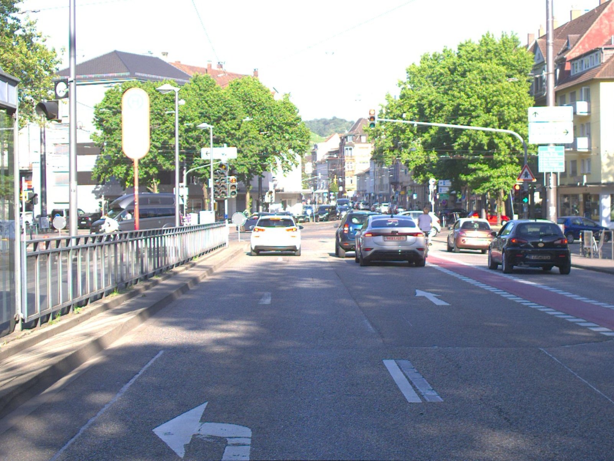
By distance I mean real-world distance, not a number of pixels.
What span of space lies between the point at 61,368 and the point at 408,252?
25.9m

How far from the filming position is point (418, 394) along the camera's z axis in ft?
36.9

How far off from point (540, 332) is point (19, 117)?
7.54 meters

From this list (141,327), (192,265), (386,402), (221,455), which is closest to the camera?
(221,455)

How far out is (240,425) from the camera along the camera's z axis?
31.5 ft

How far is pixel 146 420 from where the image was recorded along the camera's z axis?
9697mm

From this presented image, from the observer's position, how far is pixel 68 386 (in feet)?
37.9

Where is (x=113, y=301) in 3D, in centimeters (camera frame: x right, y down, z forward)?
(-284, 104, 1928)

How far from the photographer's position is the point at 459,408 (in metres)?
10.4

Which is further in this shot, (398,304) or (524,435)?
(398,304)

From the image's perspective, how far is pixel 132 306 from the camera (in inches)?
793

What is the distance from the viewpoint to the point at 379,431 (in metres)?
9.28

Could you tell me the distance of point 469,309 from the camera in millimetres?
21544

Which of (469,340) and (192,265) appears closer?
(469,340)

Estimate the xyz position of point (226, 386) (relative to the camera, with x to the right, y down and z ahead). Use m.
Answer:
(-0.72, 1.38, 11.69)

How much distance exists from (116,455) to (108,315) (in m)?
9.74

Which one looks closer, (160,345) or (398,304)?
(160,345)

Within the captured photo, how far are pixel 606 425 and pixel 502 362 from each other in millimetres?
4136

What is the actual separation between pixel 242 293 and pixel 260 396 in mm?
14504

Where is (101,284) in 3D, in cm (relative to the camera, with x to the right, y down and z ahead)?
(-289, 75, 1845)

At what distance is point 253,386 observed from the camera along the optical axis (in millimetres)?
11677

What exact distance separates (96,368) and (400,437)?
4.79 metres

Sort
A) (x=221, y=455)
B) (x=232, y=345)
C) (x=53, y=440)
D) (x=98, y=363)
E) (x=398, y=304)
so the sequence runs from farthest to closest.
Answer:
(x=398, y=304) → (x=232, y=345) → (x=98, y=363) → (x=53, y=440) → (x=221, y=455)
